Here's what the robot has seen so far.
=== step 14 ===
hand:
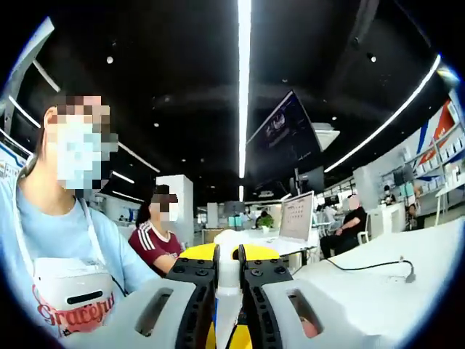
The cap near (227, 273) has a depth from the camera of 0.1 meters.
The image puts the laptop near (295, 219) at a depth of 0.7 meters.
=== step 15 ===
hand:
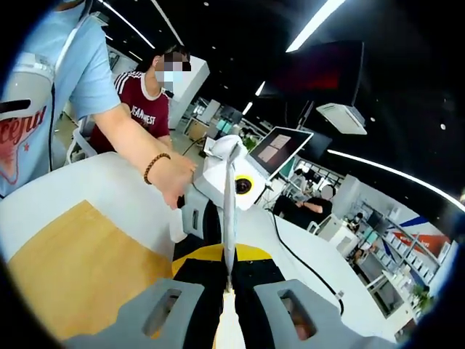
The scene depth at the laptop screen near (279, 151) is 0.6 meters.
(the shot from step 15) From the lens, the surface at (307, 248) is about 0.5 meters away.
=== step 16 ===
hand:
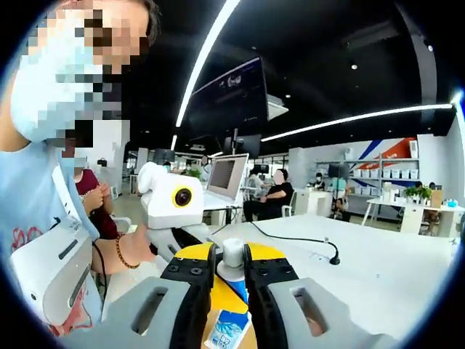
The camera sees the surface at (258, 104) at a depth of 0.6 meters.
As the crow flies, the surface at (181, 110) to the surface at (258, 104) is 3.4 meters.
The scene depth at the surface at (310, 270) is 0.3 meters.
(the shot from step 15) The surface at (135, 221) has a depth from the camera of 0.2 meters.
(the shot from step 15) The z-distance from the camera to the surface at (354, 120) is 2.0 meters.
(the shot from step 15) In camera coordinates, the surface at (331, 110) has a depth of 2.3 meters.
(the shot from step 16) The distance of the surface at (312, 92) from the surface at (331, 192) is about 2.6 meters.
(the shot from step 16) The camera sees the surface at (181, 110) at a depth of 3.4 meters.
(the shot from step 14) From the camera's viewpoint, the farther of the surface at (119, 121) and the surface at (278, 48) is the surface at (119, 121).
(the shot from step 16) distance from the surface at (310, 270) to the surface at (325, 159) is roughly 5.5 meters
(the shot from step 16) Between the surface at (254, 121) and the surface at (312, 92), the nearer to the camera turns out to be the surface at (254, 121).
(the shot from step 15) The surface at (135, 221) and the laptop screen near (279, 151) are 0.5 meters apart.
